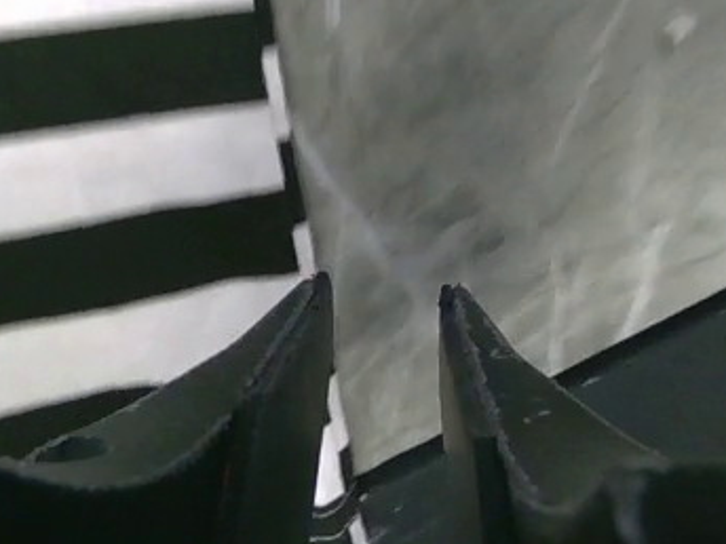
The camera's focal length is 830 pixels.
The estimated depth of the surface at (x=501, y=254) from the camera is 0.196m.
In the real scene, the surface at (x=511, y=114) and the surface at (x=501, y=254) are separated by 0.034m, point to point.
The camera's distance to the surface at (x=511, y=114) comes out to 0.184m.
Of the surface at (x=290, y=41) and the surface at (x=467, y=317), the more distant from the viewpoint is the surface at (x=290, y=41).
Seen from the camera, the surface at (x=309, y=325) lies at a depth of 0.123m.
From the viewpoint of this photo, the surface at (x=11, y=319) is 0.173m away.
